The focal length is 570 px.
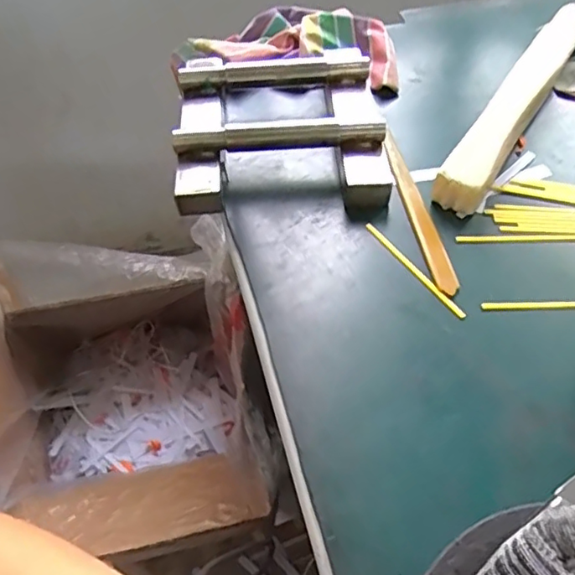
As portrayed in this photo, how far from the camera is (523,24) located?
0.713 m

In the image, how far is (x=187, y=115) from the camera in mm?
547

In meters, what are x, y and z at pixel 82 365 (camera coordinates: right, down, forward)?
(-0.363, 0.137, 1.017)

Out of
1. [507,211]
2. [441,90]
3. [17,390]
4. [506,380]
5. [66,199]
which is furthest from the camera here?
[66,199]

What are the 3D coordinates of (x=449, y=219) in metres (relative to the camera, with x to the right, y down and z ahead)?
(0.136, -0.057, 0.481)

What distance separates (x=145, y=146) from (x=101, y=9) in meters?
0.346

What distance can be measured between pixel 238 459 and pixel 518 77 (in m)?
0.567

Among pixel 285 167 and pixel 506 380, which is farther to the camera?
pixel 285 167

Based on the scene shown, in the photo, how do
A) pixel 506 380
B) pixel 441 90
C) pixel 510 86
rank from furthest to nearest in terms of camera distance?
pixel 441 90, pixel 510 86, pixel 506 380

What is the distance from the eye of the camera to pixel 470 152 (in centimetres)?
47.7

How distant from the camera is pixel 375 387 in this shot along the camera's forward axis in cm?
38.1

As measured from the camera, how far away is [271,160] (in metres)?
0.518

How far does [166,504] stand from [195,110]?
19.05 inches

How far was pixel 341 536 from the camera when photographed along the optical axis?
325 mm

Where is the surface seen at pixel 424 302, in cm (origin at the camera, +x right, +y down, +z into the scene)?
(10.0, 1.1, 42.0)

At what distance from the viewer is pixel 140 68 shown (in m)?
1.075

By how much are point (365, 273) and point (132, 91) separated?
850 millimetres

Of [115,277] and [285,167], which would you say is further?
[115,277]

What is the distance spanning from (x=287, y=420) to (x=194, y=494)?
0.417 meters

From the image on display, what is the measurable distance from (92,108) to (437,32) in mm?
694

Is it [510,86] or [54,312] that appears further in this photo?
[54,312]

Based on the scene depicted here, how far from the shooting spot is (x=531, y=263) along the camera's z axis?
44.3 cm

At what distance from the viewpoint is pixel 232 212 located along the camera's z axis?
493 millimetres
